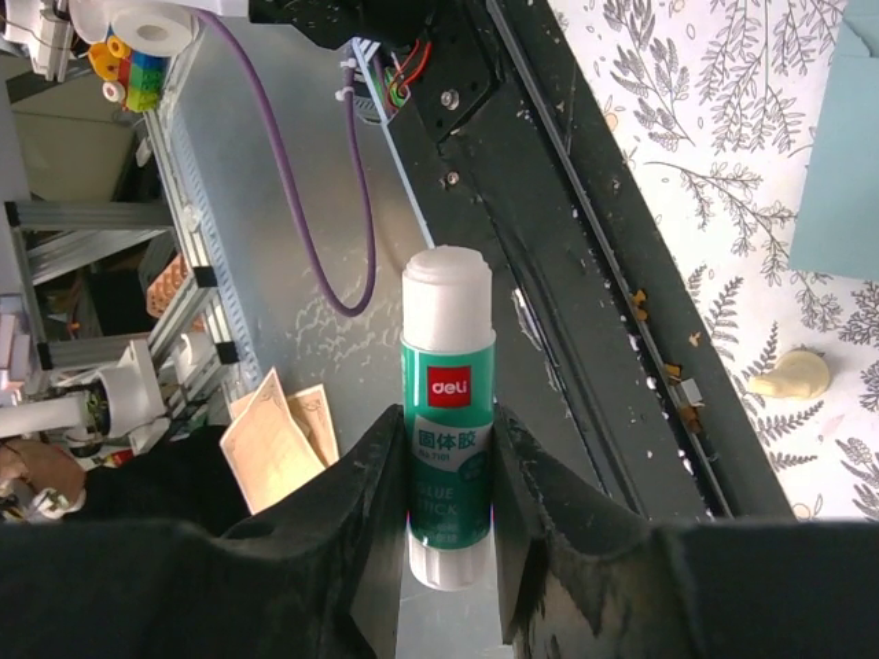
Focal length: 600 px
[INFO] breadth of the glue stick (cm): 2
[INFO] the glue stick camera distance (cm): 11
